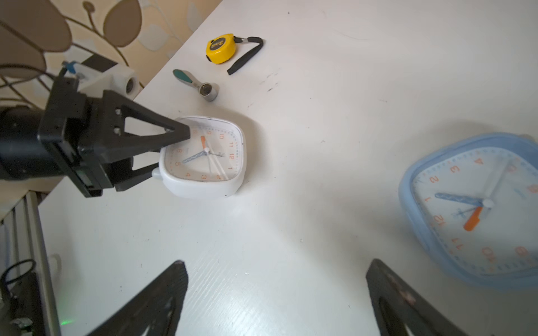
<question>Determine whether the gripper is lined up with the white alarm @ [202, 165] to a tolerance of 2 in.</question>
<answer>No</answer>
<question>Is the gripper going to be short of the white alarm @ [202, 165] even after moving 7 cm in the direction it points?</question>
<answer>Yes</answer>
